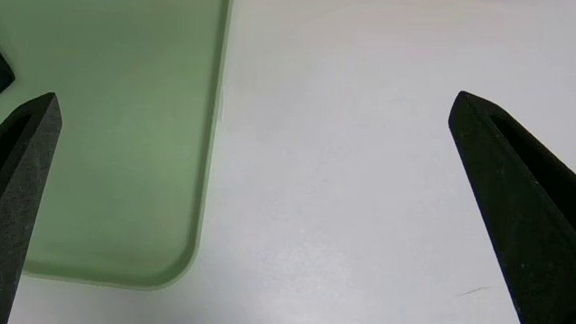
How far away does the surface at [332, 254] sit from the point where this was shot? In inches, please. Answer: 14.5 in.
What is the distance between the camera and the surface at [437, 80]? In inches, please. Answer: Depth: 15.0 in.
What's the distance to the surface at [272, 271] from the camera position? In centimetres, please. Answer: Depth: 36.1 cm.
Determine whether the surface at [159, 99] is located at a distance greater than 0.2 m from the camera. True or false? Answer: true
